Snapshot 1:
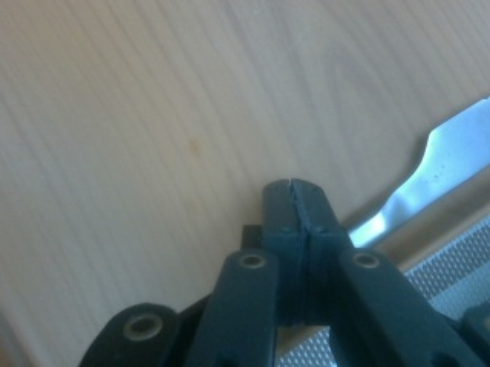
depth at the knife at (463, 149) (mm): 118
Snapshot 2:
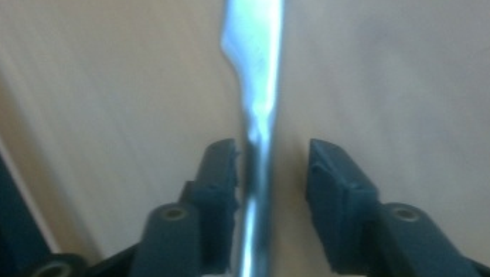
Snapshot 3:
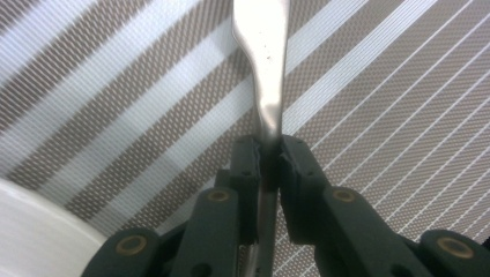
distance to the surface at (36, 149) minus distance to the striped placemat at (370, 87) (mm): -26
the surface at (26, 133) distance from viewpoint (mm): 98
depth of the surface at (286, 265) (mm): 138
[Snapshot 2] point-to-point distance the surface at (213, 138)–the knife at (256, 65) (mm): 33
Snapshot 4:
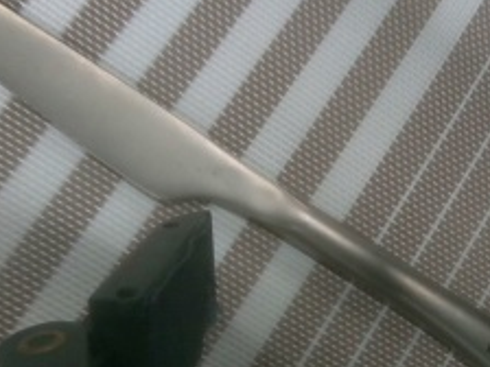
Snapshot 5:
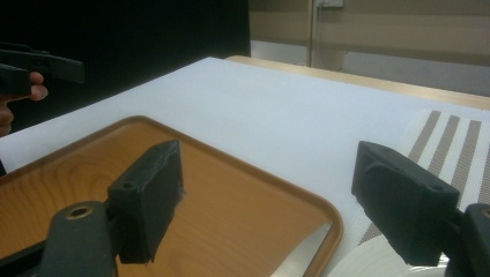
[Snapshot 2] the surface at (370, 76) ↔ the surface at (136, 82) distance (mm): 92
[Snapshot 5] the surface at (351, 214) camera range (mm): 240
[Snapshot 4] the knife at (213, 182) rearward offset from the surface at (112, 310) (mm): 72
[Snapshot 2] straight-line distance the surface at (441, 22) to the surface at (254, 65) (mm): 72
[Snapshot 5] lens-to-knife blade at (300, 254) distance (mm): 209
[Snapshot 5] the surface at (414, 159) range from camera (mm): 294
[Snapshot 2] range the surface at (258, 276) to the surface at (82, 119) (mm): 97
